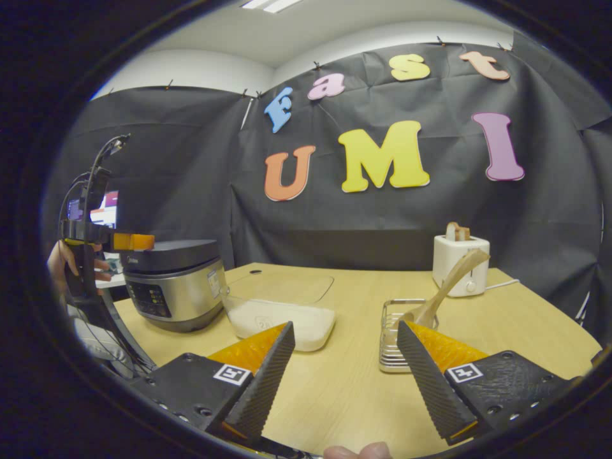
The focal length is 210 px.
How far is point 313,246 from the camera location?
93.8cm

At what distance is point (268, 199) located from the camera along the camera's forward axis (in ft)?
3.541

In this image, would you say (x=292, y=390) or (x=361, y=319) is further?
(x=361, y=319)

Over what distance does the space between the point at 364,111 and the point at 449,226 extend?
635mm

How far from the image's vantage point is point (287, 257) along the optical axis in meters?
1.037

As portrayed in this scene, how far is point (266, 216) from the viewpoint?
1.084m

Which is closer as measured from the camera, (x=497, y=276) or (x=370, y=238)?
(x=497, y=276)

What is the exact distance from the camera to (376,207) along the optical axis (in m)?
0.755

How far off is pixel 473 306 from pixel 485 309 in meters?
0.037

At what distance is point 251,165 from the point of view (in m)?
1.134

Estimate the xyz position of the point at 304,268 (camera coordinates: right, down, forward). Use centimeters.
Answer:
(-0.9, 20.0, 94.2)

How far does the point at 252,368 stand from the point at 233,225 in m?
1.226

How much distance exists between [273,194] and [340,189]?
386 mm

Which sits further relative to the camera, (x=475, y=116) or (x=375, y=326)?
(x=475, y=116)

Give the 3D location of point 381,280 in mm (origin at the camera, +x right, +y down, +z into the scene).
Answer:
(254, 193, 659)

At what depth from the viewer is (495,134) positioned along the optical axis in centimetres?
42.8

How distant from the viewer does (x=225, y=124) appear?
1113 mm

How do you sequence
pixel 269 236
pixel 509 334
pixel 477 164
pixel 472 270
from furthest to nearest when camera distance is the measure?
pixel 269 236
pixel 477 164
pixel 472 270
pixel 509 334

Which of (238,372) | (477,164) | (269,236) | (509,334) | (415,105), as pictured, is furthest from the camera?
(269,236)

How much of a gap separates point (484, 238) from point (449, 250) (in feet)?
0.859

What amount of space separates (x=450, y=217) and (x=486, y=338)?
1.643 feet

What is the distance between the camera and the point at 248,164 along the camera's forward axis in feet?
3.760

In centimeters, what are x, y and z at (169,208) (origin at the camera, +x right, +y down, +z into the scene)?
(-79.7, -15.9, 102.1)
